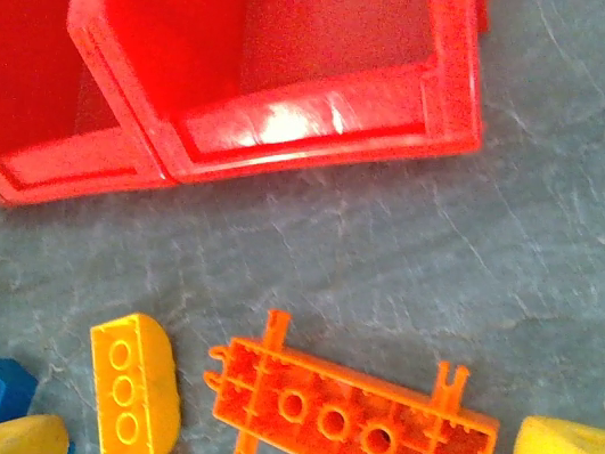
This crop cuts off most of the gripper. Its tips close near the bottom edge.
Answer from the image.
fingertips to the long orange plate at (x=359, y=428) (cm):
6.5
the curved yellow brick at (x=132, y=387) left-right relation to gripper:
left
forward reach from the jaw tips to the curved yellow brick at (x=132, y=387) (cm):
8.5
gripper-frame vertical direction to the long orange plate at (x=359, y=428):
down
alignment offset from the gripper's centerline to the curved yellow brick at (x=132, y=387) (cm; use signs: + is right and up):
[-7.0, -5.9]
